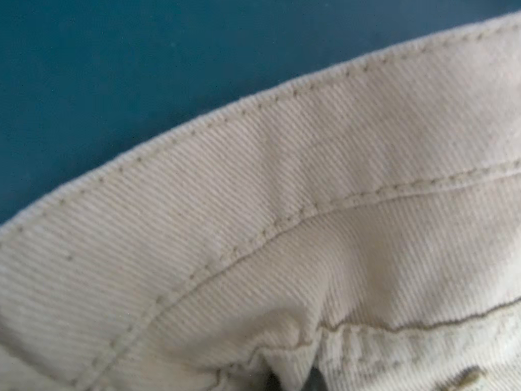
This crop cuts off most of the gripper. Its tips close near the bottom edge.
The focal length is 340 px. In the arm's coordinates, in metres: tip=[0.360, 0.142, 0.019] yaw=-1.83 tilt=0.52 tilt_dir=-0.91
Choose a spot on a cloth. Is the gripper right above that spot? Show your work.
Cloth: pixel (364, 226)
Where the gripper would land: (289, 372)
Gap right in the image ≈ 0.019 m
Gap up in the image ≈ 0.042 m
Image right, in the arm's axes = (cos(yaw), sin(yaw)) = (cos(-1.83), sin(-1.83)) = (-0.256, -0.967)
Image up, in the arm's axes = (-sin(yaw), cos(yaw)) = (0.967, -0.256)
Move = gap right × image right + gap up × image up = 0.019 × (-0.256, -0.967) + 0.042 × (0.967, -0.256) = (0.036, -0.029) m
Goal = tip + move = (0.360, 0.142) + (0.036, -0.029) = (0.396, 0.113) m
Distance to move = √(0.036² + (-0.029)²) = 0.046 m
Lined up (within 0.02 m)? 0.046 ≥ 0.02, so no
